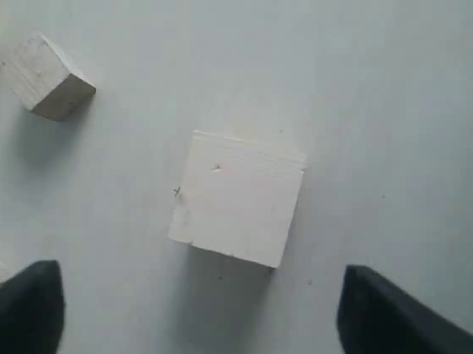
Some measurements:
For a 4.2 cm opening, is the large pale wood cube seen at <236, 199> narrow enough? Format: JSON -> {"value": false}
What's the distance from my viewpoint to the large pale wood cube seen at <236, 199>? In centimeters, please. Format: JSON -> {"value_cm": 28.1}
